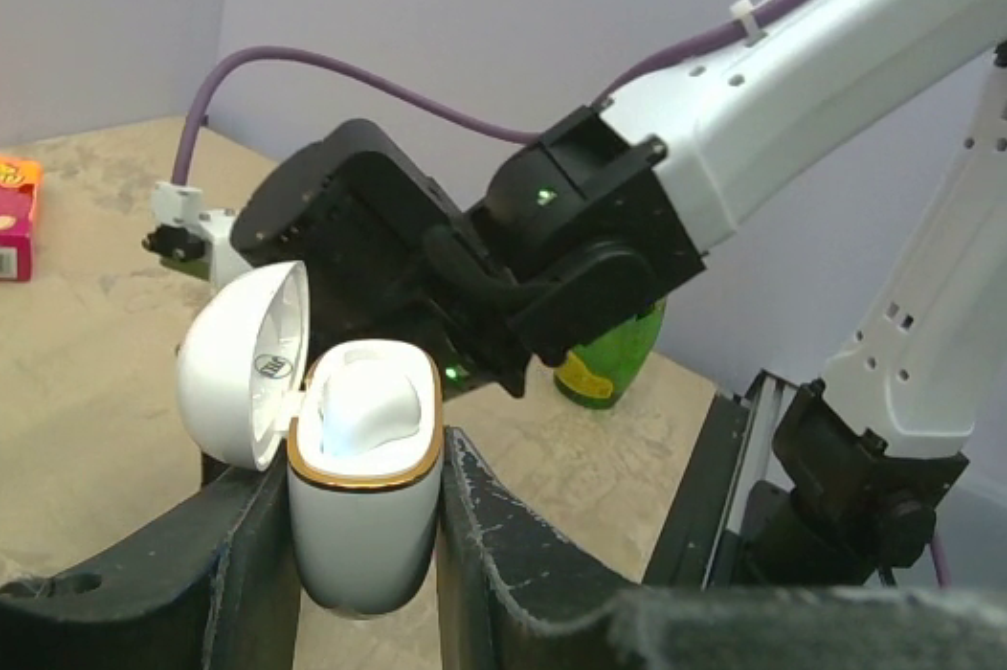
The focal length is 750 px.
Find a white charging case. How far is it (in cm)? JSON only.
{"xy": [364, 485], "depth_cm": 9.9}
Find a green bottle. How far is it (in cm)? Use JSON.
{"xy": [598, 370], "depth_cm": 59.7}
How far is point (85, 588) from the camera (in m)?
0.071
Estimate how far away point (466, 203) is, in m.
0.830
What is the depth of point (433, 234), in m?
0.272
